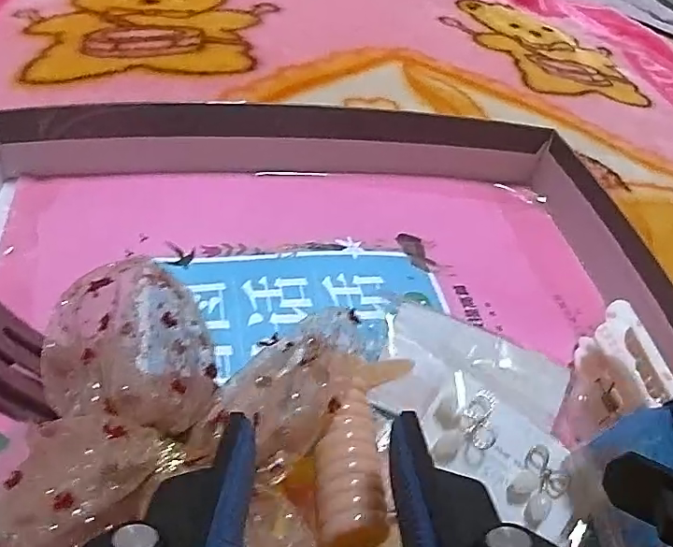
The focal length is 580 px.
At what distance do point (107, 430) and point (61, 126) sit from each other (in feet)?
0.586

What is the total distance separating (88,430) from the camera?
0.119 metres

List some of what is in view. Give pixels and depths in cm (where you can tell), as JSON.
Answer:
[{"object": "peach coil hair tie", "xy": [351, 475]}, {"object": "shallow box lid tray", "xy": [269, 124], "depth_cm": 27.2}, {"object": "sheer dotted bow", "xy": [124, 370], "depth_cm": 13.3}, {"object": "small blue box", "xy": [637, 442]}]

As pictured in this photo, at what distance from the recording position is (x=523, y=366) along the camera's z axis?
19.7cm

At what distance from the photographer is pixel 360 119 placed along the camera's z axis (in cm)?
28.1

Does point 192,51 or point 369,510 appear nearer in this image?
point 369,510

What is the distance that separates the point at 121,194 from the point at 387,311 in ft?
0.438

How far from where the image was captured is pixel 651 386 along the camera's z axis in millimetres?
194

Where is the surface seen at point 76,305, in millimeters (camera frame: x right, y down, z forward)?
(-67, 8, 138)

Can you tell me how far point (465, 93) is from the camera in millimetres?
398

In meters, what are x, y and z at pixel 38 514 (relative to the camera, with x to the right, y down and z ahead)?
(-0.066, 0.053, 0.107)

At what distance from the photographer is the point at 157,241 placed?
0.237 metres

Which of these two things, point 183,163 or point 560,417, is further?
point 183,163

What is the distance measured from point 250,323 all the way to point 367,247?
0.069 meters

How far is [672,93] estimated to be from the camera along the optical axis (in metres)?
0.533

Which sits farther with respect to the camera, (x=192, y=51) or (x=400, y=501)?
(x=192, y=51)

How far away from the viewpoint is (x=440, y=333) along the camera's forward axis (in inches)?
8.03
